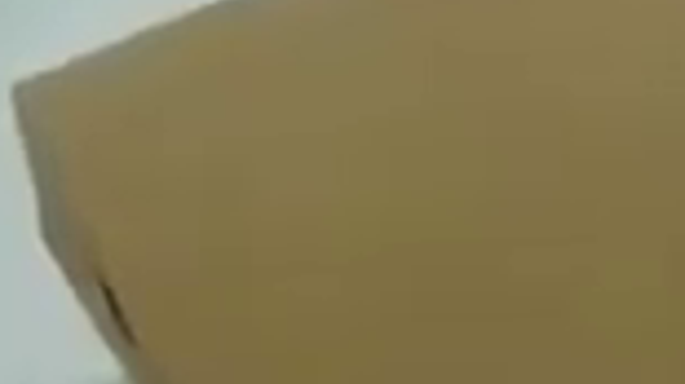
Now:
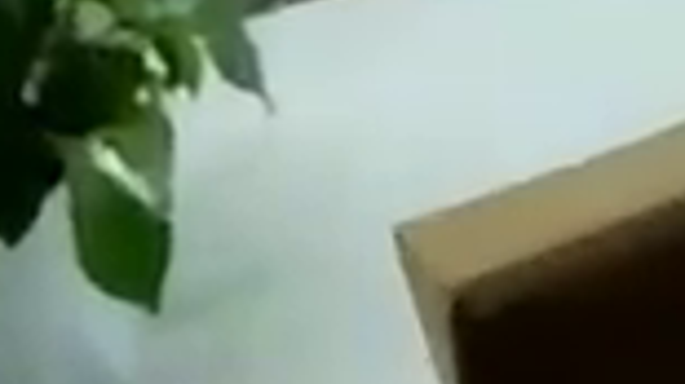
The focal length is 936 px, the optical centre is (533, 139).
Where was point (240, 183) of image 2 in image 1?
out of view
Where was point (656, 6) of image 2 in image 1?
out of view
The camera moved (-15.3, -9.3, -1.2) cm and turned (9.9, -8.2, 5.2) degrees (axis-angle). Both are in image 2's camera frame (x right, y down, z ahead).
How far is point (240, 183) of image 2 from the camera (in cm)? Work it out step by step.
Match in image 1: out of view, so can't triangulate
Depth by eye ≈ 64.3 cm
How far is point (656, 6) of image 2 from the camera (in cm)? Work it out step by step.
Match in image 1: out of view, so can't triangulate
Depth by eye ≈ 79.7 cm
